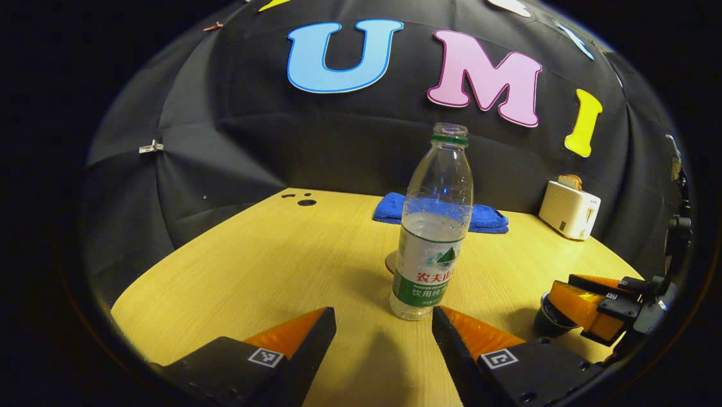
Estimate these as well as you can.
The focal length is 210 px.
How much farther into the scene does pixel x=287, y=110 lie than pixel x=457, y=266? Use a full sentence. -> From the camera, pixel x=287, y=110 is more distant than pixel x=457, y=266 by 0.213 m.
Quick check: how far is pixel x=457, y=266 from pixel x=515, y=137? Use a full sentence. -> The direct distance between pixel x=457, y=266 and pixel x=515, y=137 works out to 0.482 m.
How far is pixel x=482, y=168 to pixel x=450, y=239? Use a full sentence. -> Measured in 3D, the distance from pixel x=482, y=168 to pixel x=450, y=239 is 0.496 m.
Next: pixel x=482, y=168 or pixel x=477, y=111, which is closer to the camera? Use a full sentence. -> Of pixel x=482, y=168 and pixel x=477, y=111, the lower depth value goes to pixel x=477, y=111.
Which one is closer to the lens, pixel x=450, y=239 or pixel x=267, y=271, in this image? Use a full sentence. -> Checking pixel x=450, y=239 against pixel x=267, y=271, the one with less depth is pixel x=450, y=239.
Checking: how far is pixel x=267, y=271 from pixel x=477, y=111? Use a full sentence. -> The segment joining pixel x=267, y=271 and pixel x=477, y=111 has a length of 0.628 m.
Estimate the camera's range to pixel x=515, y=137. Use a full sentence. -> The camera depth at pixel x=515, y=137 is 0.456 m.
